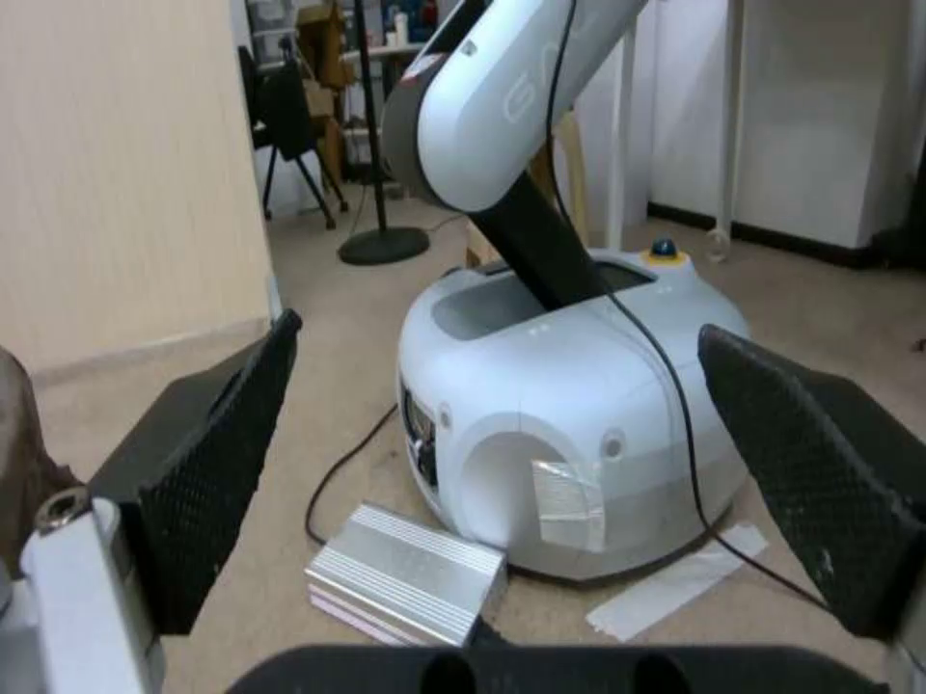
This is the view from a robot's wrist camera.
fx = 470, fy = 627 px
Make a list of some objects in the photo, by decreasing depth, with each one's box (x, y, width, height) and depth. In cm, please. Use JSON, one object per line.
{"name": "cardboard box", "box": [296, 4, 53, 86], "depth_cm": 356.6}
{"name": "cardboard box", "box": [303, 79, 32, 40], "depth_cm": 326.9}
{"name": "cardboard box", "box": [319, 118, 23, 68], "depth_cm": 322.5}
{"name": "white table", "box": [340, 43, 85, 19], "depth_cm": 280.4}
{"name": "black chair", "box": [238, 46, 111, 182], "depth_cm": 213.2}
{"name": "black round stand base", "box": [338, 227, 91, 38], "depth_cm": 195.8}
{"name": "cardboard box", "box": [465, 222, 36, 47], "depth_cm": 152.1}
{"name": "white table", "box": [604, 0, 141, 249], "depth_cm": 148.3}
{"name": "silver metal box", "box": [306, 504, 199, 142], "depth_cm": 59.8}
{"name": "white robot base", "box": [397, 251, 351, 329], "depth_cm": 55.1}

